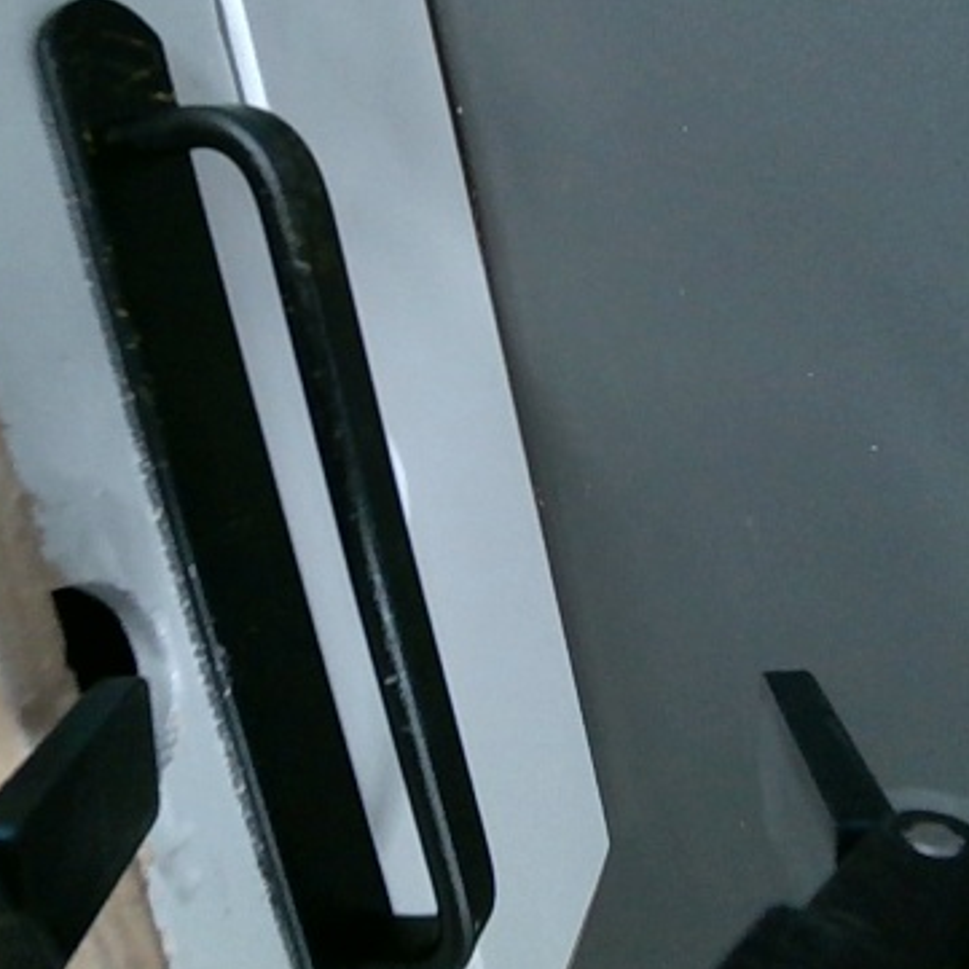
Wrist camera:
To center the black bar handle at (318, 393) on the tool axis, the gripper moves 0.9 in left and 2.2 in up.
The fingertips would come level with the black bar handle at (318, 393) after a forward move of 0.3 in.
